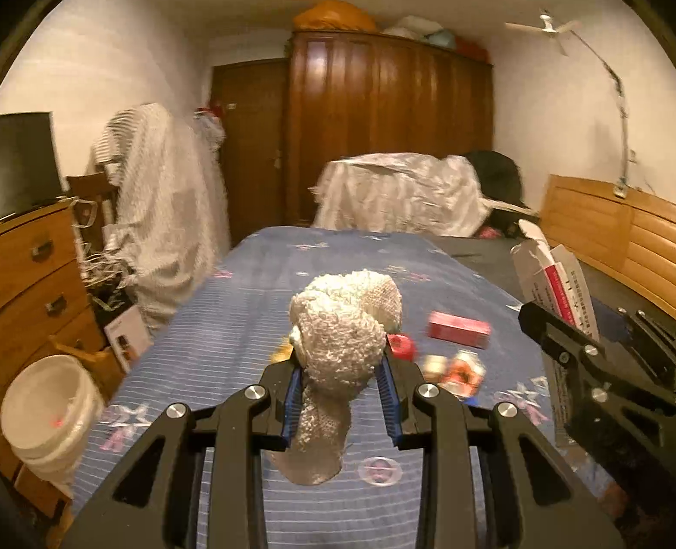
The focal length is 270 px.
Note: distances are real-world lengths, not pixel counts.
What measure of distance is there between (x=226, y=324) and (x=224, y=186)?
2296 millimetres

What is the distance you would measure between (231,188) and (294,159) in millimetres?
851

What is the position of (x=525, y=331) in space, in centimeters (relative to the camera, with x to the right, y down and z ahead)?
(11.1, 3.3, 12.7)

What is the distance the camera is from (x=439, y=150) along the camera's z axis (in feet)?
6.481

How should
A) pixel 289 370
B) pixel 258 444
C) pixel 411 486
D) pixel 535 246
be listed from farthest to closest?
pixel 411 486 > pixel 535 246 > pixel 289 370 > pixel 258 444

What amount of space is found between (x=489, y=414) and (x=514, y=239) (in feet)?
5.947

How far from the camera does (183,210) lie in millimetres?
1300

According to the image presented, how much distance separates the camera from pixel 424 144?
1954mm

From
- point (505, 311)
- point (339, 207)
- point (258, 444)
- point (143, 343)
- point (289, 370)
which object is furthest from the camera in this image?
point (339, 207)

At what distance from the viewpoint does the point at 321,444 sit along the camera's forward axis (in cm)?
8.9

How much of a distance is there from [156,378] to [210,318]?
0.664 feet

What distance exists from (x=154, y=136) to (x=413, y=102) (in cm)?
192.6

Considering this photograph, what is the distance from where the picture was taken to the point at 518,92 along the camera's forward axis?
4.775 ft

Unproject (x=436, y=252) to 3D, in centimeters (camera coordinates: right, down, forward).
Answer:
(43.0, -9.8, 109.9)

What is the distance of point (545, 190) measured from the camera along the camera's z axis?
55.79 inches

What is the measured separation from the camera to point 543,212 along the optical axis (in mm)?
1411

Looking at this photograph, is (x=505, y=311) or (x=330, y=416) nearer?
(x=330, y=416)

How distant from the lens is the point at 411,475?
219 millimetres

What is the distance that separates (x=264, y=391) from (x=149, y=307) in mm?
1204

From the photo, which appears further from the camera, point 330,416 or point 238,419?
point 330,416

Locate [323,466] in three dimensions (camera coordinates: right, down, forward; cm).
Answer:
(-0.6, 7.7, 8.6)

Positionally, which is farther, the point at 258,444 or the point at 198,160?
the point at 198,160

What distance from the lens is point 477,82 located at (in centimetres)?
174.5
